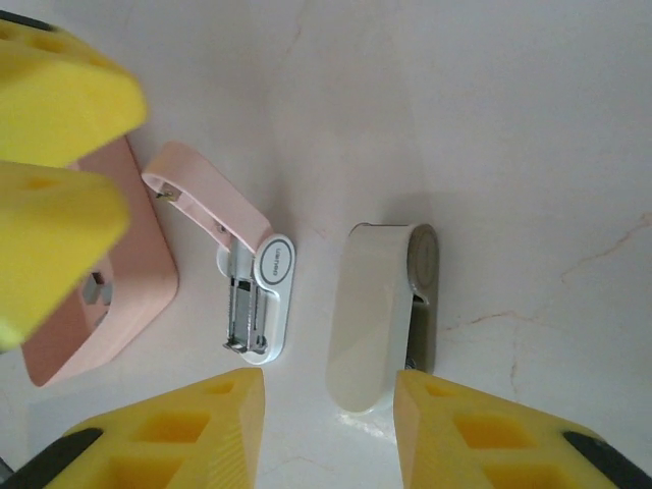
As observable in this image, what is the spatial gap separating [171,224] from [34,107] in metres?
0.13

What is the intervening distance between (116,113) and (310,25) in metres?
0.10

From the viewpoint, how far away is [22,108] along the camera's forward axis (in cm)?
12.2

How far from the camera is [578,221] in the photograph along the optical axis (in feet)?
0.42

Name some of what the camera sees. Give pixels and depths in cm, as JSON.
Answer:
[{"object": "staples", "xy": [97, 290], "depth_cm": 28.4}, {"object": "shallow pink tray", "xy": [144, 256], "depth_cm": 22.4}, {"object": "pink stapler", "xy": [232, 250], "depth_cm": 18.4}]

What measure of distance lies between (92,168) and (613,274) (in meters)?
0.25

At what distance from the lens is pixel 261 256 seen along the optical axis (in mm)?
172

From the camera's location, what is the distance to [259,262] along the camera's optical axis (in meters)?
0.17

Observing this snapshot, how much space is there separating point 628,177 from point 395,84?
0.293 feet

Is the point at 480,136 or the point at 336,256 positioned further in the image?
the point at 336,256

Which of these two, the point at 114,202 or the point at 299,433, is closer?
the point at 114,202

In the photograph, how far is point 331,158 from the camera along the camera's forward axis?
7.14 inches

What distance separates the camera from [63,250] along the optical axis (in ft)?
0.28

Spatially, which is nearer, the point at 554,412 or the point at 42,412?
the point at 554,412

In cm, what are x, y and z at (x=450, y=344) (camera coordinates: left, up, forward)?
(-4.7, -3.8, 15.0)

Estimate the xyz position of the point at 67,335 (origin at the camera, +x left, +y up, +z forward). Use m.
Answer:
(0.185, -0.066, 0.287)

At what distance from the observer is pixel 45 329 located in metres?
0.28

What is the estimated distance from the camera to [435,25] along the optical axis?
0.508 ft
